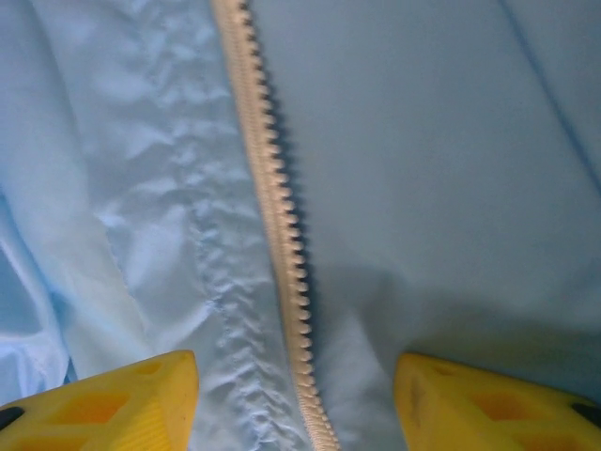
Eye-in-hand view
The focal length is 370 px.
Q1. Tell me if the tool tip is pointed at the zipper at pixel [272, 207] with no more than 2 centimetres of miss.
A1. No

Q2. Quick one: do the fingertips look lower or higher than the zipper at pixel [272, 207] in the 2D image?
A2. Lower

